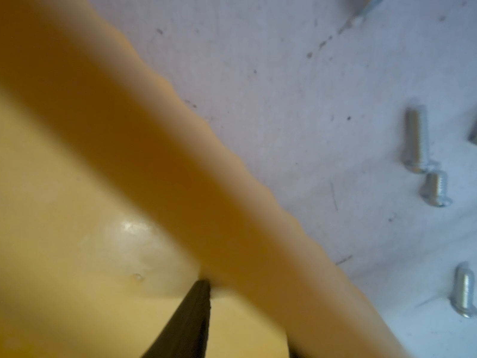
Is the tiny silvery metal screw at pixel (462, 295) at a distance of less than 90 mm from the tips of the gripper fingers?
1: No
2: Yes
1
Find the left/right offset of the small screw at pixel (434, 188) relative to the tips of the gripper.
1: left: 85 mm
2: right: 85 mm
2
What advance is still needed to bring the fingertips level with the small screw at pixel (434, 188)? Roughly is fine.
17 mm
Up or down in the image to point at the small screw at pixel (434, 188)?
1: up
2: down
1
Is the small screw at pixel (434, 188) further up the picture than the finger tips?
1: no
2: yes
2
